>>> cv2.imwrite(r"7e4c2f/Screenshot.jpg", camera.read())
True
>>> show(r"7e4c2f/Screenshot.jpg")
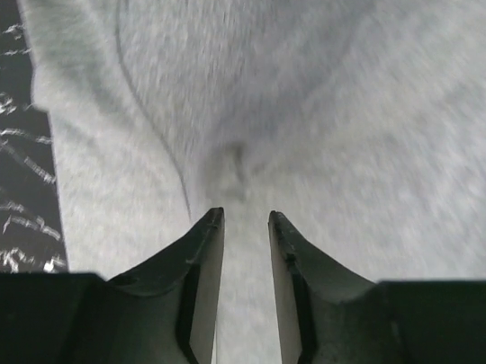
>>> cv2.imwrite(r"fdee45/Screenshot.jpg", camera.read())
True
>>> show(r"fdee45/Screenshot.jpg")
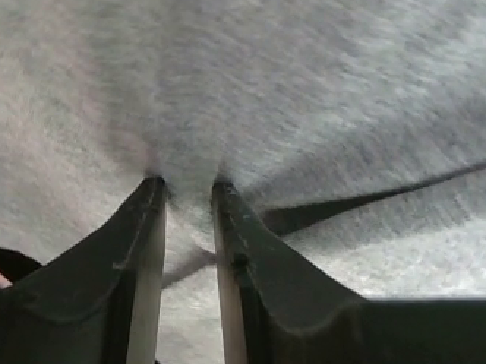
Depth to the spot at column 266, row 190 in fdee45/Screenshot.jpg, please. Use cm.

14.3

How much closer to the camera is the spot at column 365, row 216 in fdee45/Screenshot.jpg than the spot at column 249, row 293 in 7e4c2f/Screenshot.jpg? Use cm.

7.9

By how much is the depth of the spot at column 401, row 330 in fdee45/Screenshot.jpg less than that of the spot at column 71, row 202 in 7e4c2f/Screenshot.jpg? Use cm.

20.7

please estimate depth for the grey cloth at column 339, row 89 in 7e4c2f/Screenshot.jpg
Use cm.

15.2

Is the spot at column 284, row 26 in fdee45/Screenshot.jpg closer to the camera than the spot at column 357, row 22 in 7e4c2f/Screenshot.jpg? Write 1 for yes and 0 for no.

1

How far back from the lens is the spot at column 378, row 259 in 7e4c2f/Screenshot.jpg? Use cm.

17.9

